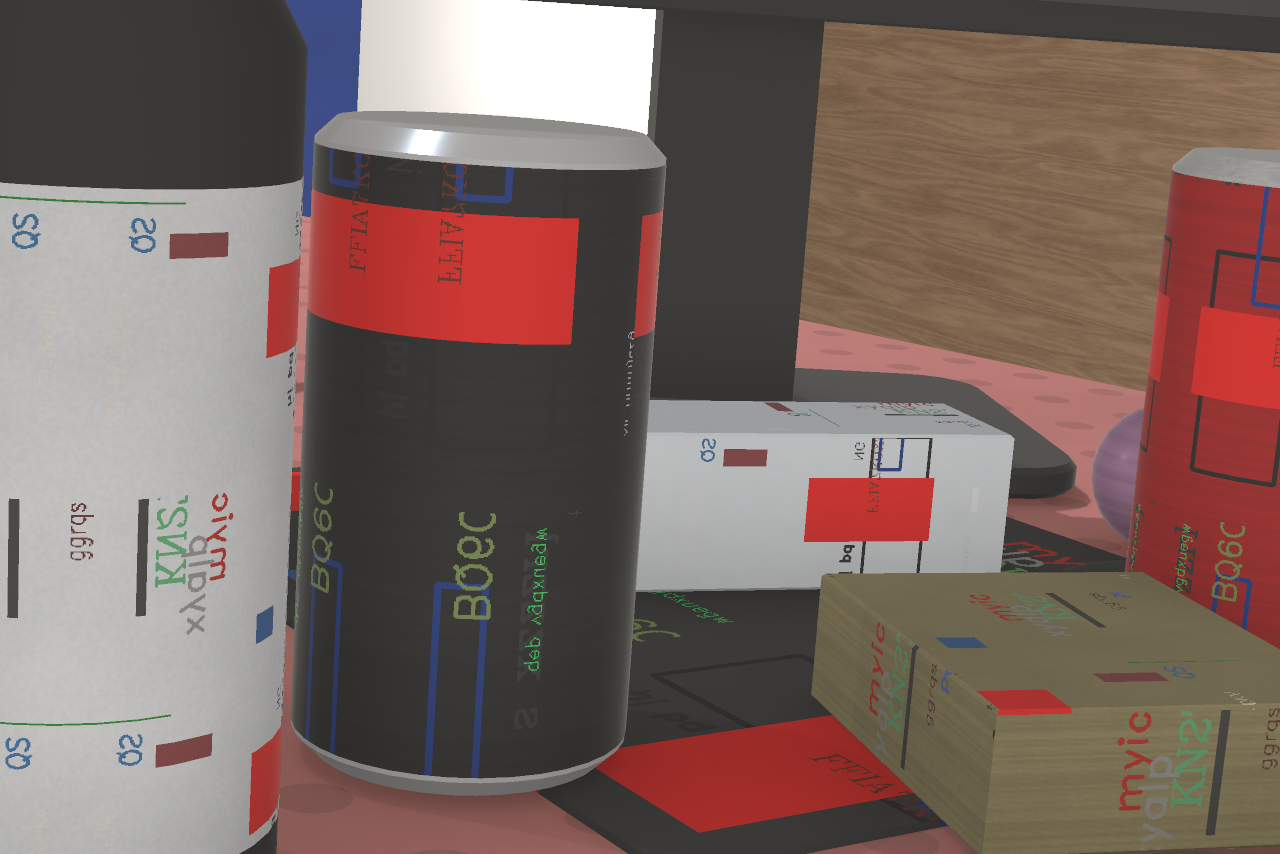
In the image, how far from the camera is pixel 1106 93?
4.421 metres

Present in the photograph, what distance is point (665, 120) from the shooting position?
74.1cm

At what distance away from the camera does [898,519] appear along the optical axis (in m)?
0.566

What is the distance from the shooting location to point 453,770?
39.9cm

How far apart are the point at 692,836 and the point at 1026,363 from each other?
14.362ft

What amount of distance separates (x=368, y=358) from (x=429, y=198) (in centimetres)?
3.2

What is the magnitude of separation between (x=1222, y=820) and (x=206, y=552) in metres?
0.198

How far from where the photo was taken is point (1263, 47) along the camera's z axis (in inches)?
29.37

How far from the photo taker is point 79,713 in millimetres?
315

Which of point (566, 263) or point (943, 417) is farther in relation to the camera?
point (943, 417)

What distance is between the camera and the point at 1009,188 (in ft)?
15.513

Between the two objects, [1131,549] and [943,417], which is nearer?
[1131,549]

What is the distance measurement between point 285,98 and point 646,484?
0.780ft

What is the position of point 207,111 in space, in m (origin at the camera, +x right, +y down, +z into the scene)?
(-0.061, -0.044, 0.306)

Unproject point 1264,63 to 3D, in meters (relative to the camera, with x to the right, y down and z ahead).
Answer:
(1.148, -0.668, 4.005)

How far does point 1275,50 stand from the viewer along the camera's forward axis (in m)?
0.747

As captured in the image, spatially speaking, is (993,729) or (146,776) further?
(993,729)
